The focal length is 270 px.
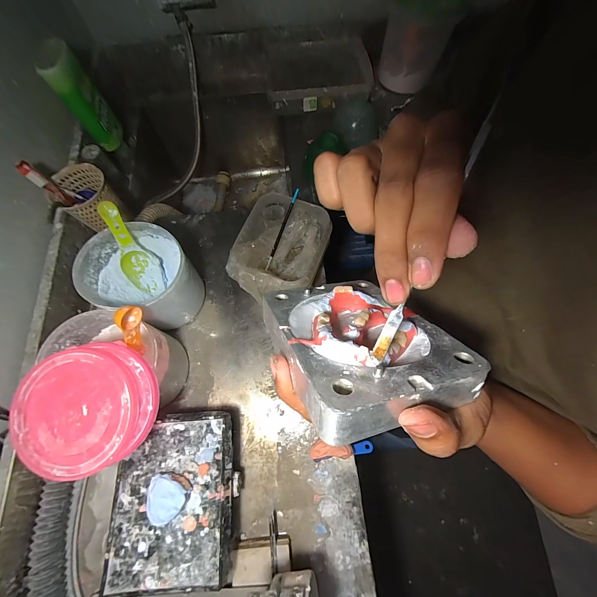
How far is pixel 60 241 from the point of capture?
50.8 cm

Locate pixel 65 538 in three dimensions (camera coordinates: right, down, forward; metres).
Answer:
(-0.358, 0.369, 0.418)

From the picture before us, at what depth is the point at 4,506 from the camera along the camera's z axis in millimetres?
371

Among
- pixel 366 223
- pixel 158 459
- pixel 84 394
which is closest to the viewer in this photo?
pixel 366 223

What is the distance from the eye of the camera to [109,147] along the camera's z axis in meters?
0.624

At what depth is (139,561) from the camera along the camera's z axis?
357 millimetres

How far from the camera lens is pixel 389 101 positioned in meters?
0.716

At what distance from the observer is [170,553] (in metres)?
0.360

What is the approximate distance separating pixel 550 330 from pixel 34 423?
568 mm

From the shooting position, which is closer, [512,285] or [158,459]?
[512,285]

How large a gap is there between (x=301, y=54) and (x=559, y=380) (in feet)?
3.129

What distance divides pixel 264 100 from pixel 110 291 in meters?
0.674

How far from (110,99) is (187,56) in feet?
0.784

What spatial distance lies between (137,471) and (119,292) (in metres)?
0.292

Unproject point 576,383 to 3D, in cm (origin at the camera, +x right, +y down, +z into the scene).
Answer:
(21.7, 6.7, 21.3)

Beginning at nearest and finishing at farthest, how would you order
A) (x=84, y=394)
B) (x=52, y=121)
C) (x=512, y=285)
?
(x=512, y=285) → (x=84, y=394) → (x=52, y=121)

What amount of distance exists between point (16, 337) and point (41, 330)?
6.2 cm

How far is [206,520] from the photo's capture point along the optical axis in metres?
0.373

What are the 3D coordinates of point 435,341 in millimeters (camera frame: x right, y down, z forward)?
(92, 29, 183)

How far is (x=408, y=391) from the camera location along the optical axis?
0.142 meters

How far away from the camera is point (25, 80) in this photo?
49.4cm

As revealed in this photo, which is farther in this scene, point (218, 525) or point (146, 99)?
point (146, 99)

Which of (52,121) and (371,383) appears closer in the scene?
(371,383)
